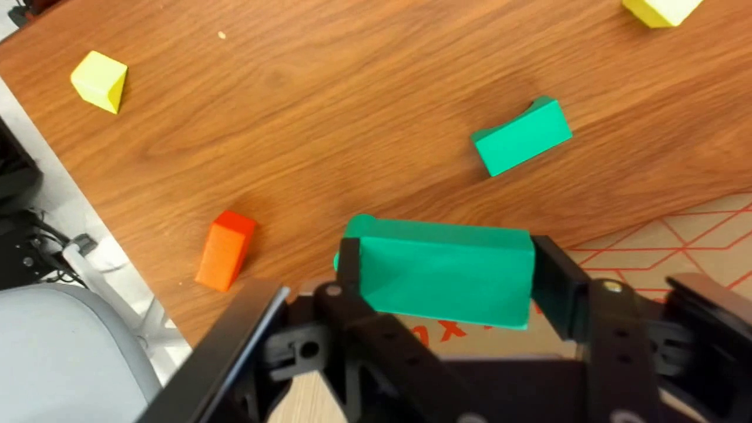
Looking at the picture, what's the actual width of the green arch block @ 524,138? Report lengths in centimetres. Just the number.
3.3
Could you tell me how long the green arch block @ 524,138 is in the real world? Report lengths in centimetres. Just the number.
6.5
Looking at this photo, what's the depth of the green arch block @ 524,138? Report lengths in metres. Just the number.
0.319
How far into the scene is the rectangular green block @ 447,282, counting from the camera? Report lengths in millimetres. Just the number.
164
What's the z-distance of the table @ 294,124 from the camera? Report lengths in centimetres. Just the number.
35.5
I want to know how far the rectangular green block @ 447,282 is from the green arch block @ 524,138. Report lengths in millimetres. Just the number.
194
